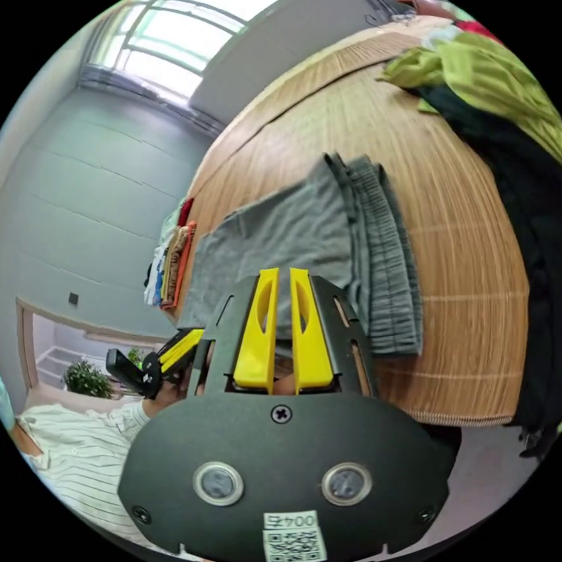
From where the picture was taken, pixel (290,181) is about 34.5 centimetres away.
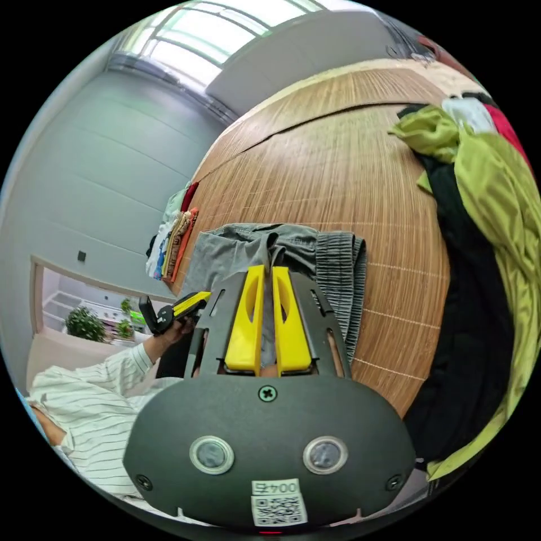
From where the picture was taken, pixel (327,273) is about 22.1 centimetres away.
